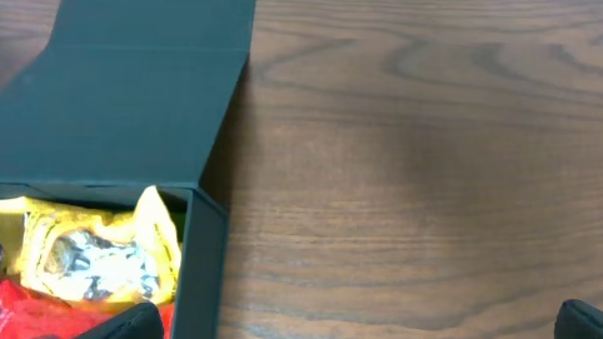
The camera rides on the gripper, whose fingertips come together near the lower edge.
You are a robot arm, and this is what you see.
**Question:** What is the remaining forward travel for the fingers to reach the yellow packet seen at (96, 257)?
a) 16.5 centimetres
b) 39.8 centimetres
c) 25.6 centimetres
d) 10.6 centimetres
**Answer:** a) 16.5 centimetres

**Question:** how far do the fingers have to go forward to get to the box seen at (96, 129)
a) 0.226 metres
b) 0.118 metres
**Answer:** a) 0.226 metres

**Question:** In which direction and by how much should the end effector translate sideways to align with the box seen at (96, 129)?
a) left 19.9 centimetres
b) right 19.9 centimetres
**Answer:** a) left 19.9 centimetres

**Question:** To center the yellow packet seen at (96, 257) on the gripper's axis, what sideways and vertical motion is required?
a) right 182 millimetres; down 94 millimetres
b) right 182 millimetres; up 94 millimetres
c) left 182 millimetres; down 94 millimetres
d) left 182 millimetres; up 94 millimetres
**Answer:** c) left 182 millimetres; down 94 millimetres

